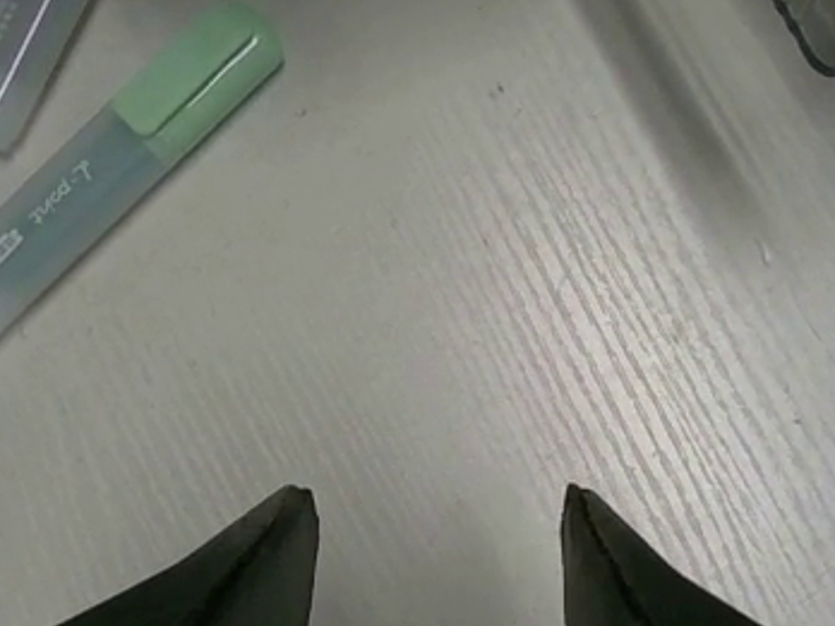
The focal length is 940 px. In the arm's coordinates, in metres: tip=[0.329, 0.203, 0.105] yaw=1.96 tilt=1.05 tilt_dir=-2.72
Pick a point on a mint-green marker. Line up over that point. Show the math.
Mint-green marker: pixel (224, 56)
Going straight down, the gripper lands at: (471, 530)
Offset right in the picture ≈ -0.066 m
Offset up in the picture ≈ 0.122 m
Picture right, in the arm's axes = (cos(yaw), sin(yaw)) = (cos(1.96), sin(1.96)) = (-0.379, 0.925)
Picture up, in the arm's axes = (-sin(yaw), cos(yaw)) = (-0.925, -0.379)
Move = offset right × picture right + offset up × picture up = -0.066 × (-0.379, 0.925) + 0.122 × (-0.925, -0.379) = (-0.088, -0.107) m
Goal = tip + move = (0.329, 0.203) + (-0.088, -0.107) = (0.241, 0.096) m
Length of the move = √((-0.088)² + (-0.107)²) = 0.139 m
Lined up already (within 0.02 m)? 0.139 ≥ 0.02, so no
